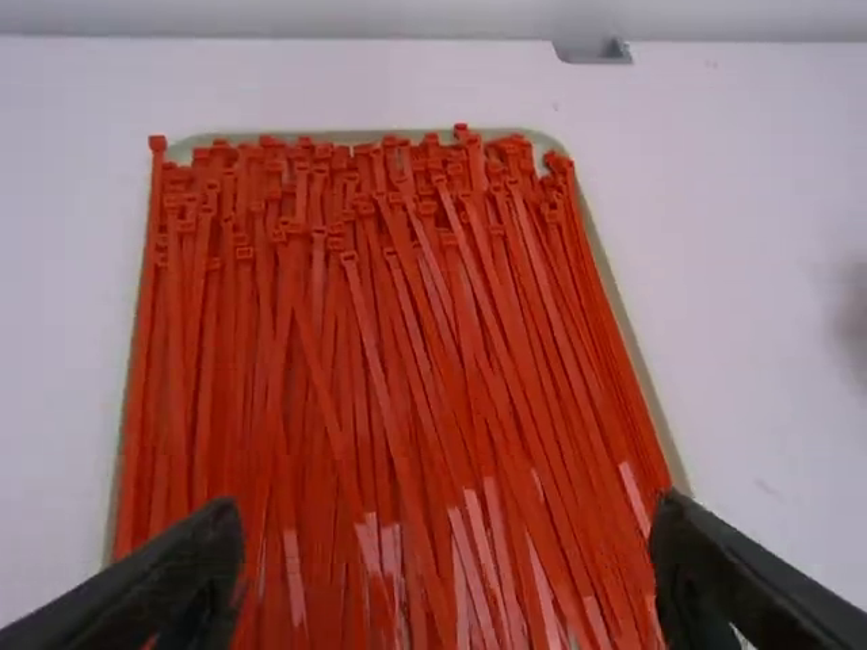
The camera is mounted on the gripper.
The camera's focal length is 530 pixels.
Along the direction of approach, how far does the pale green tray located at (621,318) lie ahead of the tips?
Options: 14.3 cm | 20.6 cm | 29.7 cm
20.6 cm
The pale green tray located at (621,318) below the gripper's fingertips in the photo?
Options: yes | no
no
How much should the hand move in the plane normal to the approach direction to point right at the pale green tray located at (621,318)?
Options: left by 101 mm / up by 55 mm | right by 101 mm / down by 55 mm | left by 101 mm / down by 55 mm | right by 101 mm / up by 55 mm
right by 101 mm / down by 55 mm
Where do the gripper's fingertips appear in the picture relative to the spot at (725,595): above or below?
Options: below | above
above
